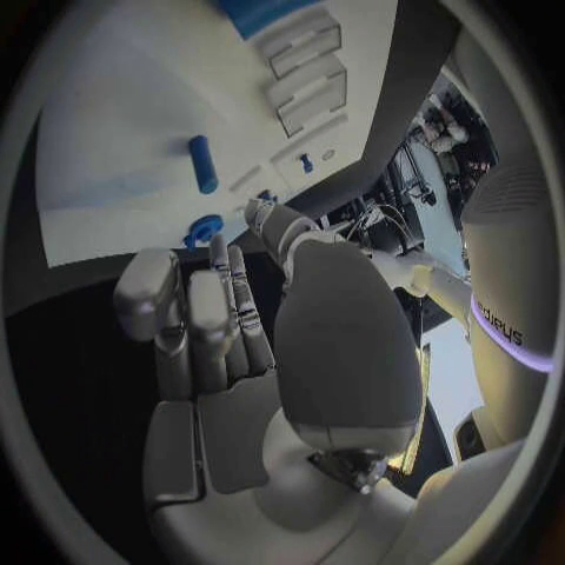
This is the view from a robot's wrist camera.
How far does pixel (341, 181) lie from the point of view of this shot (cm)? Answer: 38.3
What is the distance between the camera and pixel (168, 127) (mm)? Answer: 83
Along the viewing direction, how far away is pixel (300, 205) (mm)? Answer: 419
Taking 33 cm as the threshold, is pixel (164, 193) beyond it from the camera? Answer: No
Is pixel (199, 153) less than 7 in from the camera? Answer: Yes
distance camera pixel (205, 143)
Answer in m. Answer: 0.106
